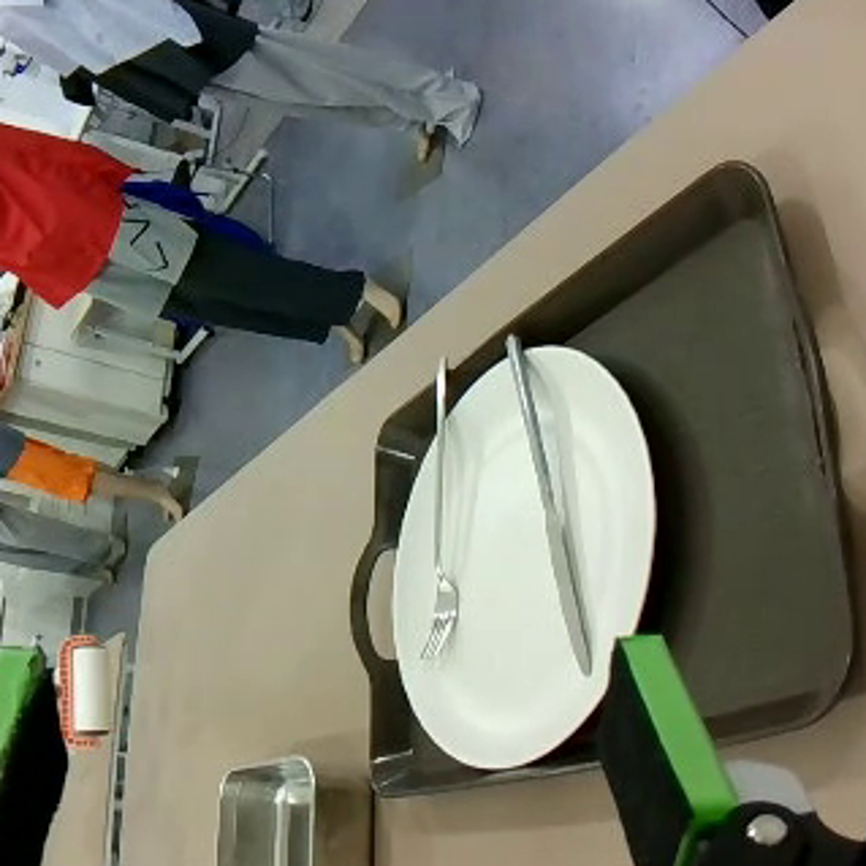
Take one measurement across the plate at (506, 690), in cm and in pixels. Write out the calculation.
Real size ~ 25.2 cm
Edges: (494, 766), (554, 347)
Size in the image = sqrt((554 - 494)**2 + (766 - 347)**2) = 423 px
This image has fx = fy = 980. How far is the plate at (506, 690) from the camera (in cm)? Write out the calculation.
Depth = focal length * real size / size in the image = 980 * 25.2 / 423 = 58.4 cm
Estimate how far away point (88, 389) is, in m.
4.917
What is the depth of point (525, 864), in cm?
52.6
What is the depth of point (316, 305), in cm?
259.1
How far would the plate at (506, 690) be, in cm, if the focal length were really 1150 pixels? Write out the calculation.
Depth = focal length * real size / size in the image = 1150 * 25.2 / 423 = 68.5 cm
